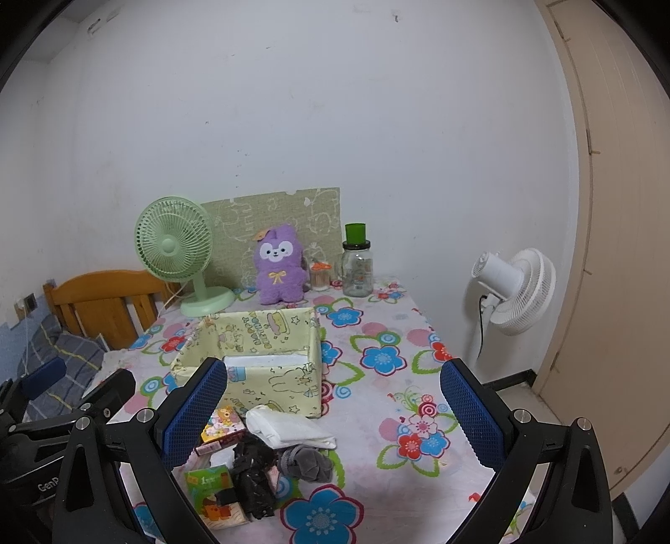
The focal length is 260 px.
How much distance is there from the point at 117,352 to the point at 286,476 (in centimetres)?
77.6

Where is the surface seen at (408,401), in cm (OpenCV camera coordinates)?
(10.9, 16.6, 33.5)

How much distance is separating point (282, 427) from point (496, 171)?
941mm

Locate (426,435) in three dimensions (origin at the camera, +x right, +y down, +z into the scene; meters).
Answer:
(0.120, 0.191, 0.274)

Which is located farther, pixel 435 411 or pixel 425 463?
pixel 435 411

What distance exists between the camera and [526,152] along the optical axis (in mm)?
662

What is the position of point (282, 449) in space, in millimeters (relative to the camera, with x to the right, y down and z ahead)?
(-55, 176, 236)

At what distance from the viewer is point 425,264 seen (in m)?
0.807

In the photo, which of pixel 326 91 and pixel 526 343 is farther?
pixel 526 343

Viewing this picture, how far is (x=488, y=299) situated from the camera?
27.24 inches

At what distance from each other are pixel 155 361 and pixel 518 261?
40.69 inches

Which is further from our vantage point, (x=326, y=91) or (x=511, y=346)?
(x=511, y=346)

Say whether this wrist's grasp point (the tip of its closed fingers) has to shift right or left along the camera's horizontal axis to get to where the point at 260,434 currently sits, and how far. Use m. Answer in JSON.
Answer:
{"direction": "left", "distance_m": 0.078}

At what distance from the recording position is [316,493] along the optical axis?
0.703 feet

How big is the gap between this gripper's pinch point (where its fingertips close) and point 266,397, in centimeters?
21.5

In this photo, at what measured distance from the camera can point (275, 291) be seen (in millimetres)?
655

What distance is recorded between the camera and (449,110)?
61.6 cm

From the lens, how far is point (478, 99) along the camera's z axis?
59.4cm

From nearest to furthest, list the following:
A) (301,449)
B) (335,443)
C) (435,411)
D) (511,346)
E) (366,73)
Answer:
(301,449), (335,443), (435,411), (366,73), (511,346)

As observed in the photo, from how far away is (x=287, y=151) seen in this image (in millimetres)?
657

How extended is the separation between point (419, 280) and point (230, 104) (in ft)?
2.706

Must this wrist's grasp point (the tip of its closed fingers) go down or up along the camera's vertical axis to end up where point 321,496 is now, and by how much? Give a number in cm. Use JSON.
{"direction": "down", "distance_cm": 19.0}

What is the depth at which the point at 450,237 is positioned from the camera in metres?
0.776

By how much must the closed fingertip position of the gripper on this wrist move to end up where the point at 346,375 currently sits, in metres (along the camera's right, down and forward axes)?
(0.020, 0.107, 0.272)

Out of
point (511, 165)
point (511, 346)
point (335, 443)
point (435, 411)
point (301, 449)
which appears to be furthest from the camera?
point (511, 346)

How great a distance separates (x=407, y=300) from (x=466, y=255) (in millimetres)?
351

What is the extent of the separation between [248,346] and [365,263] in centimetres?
35.6
